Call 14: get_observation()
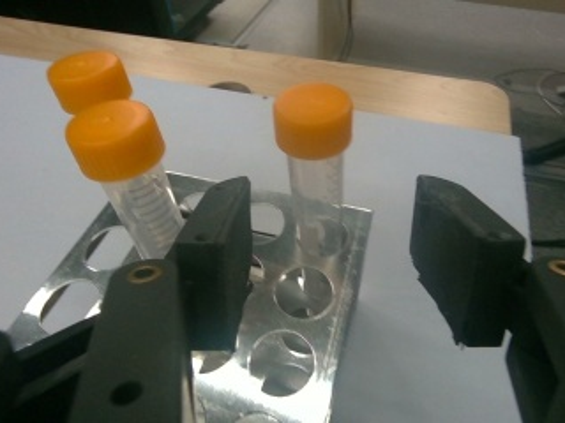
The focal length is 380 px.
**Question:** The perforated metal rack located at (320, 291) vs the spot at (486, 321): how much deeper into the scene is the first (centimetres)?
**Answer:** 4.3

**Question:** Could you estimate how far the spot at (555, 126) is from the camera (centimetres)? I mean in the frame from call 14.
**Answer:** 129.1

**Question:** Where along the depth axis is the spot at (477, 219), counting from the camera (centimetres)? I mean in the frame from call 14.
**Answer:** 7.9

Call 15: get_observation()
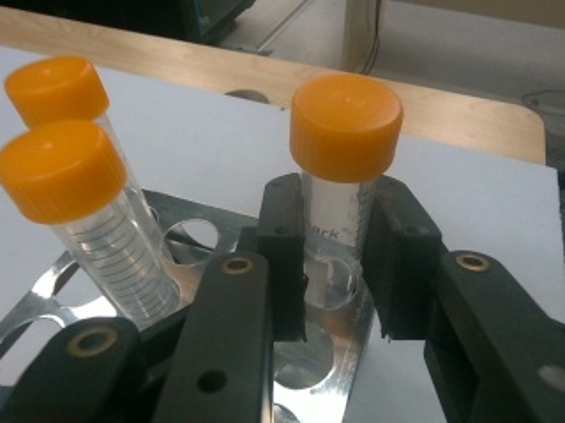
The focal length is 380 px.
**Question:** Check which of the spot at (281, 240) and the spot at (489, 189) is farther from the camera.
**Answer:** spot at (489, 189)

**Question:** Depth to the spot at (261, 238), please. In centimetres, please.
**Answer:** 7.7

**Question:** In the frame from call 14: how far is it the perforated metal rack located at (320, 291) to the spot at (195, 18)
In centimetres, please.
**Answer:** 187.2

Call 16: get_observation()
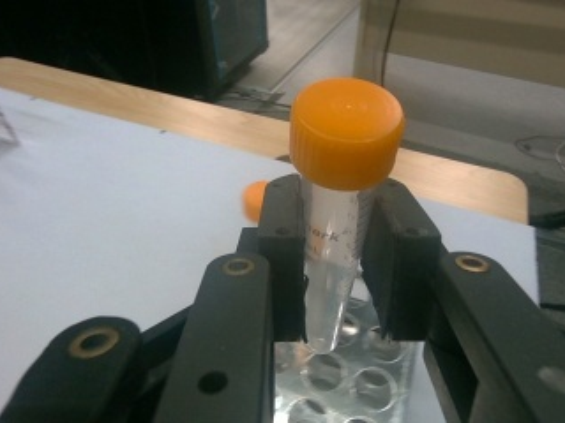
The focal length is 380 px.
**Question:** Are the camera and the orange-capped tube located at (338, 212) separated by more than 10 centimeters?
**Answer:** No.

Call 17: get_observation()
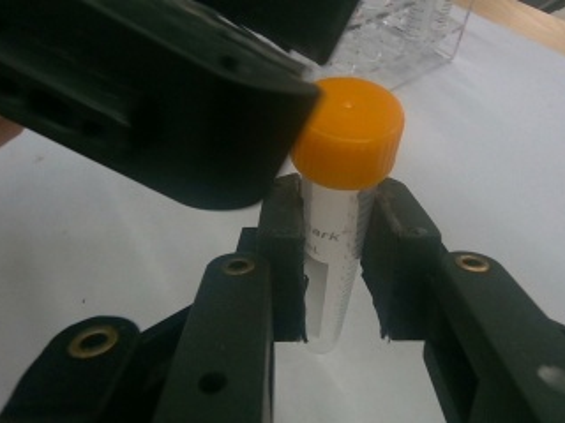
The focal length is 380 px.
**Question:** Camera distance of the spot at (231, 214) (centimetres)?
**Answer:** 22.8

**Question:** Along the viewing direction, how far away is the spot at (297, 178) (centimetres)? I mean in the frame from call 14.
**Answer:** 10.9

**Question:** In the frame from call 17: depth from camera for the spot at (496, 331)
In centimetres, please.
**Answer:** 5.4

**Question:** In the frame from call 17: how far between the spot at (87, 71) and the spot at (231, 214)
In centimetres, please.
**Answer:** 18.4

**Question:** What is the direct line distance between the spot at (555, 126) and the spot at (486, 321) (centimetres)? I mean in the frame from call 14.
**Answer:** 155.7

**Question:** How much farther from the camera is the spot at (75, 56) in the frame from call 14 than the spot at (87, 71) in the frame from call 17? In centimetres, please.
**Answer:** 7.3

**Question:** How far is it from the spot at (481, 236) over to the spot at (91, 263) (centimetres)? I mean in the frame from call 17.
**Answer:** 21.6

